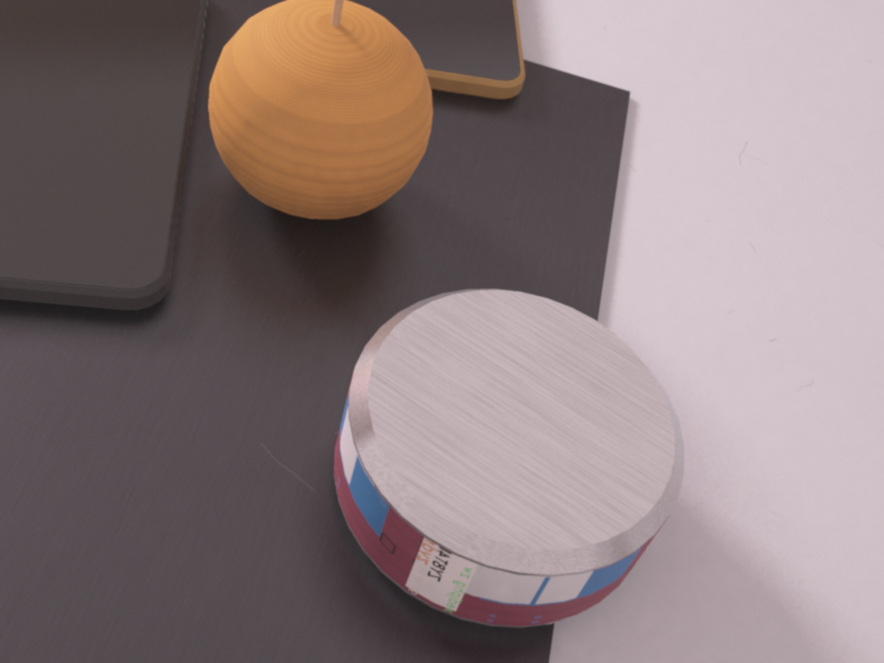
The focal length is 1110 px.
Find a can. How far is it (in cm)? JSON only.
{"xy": [505, 457], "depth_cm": 25.9}
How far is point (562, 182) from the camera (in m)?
0.38
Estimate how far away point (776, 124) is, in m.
0.43
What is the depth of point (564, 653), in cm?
27.1
